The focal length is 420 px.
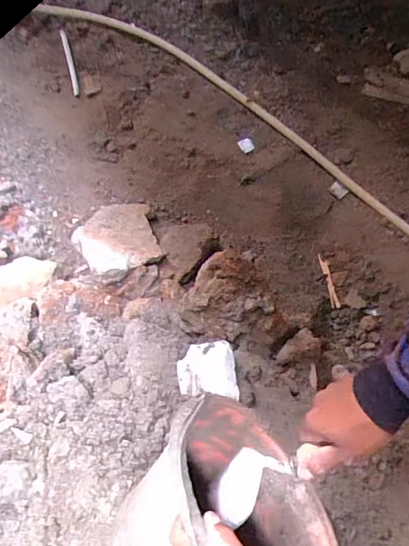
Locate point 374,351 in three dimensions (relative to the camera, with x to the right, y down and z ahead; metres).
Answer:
(0.390, 0.181, 0.953)

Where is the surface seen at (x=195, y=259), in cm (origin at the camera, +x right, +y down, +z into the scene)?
(-2.3, -3.3, 102.4)

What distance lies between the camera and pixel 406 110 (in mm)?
1210

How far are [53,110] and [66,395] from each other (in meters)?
1.018

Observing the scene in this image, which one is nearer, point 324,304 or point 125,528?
point 125,528

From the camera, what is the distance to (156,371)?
654 millimetres

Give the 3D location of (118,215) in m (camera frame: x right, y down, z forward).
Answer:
(-0.226, -0.151, 1.094)

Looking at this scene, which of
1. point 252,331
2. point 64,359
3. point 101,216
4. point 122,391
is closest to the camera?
point 122,391

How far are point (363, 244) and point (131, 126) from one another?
2.522 ft

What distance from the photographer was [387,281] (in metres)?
1.026

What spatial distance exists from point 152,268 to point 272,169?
44.8 centimetres

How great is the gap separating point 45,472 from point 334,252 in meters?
0.821

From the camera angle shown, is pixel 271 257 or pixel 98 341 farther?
pixel 271 257

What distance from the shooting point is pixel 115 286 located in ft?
3.200

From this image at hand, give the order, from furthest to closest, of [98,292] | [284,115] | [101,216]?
1. [284,115]
2. [101,216]
3. [98,292]

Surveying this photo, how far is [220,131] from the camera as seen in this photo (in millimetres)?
1220

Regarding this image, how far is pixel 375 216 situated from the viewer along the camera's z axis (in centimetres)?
109.2

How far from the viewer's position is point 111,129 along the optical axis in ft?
4.247

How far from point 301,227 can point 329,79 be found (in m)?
0.459

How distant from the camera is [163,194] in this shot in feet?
3.929

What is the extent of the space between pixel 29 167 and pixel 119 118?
0.311m

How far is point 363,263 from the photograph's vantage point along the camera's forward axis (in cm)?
105.5

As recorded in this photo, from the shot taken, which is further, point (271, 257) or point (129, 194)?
point (129, 194)
